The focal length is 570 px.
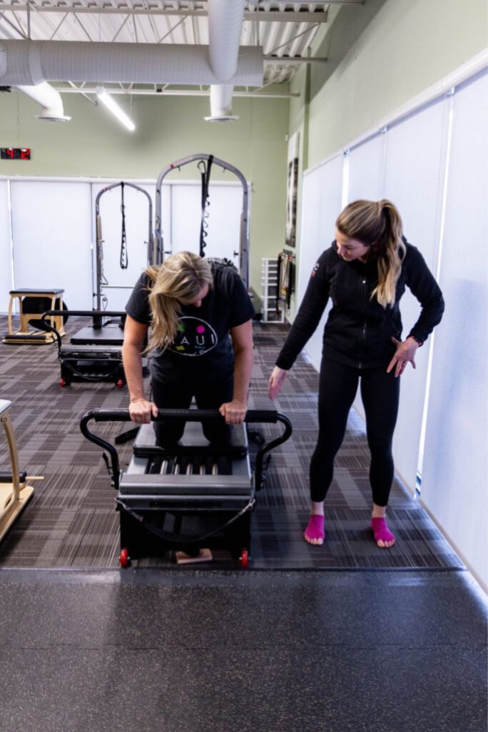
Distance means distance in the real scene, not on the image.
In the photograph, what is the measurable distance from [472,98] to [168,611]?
7.46 ft

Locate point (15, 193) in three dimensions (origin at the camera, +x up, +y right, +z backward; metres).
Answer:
(2.64, -3.51, -8.76)

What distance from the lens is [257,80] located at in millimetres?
5309

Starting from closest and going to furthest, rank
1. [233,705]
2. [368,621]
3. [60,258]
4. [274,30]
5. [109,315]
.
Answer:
[233,705] < [368,621] < [109,315] < [274,30] < [60,258]

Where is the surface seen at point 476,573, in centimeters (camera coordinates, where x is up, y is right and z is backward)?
(-81, 90, -221)

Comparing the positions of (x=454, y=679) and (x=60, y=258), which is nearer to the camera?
(x=454, y=679)

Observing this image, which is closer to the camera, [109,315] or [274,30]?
[109,315]

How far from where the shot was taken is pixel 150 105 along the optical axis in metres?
8.44

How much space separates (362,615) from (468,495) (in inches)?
25.4

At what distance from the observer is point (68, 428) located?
3875 millimetres

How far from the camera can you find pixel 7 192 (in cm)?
875

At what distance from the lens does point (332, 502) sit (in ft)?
9.48

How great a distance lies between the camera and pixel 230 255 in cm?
900

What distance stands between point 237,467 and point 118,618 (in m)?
0.75

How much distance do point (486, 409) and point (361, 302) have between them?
610 mm

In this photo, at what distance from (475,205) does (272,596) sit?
170 centimetres

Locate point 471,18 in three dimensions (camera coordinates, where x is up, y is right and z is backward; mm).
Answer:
(1396, 914, -2295)

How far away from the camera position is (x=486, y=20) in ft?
7.04

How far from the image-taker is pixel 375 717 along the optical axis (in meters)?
1.63

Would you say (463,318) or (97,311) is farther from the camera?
(97,311)

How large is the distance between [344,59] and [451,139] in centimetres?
285

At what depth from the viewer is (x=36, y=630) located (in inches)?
76.4

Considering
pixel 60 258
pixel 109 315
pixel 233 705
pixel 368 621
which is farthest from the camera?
pixel 60 258
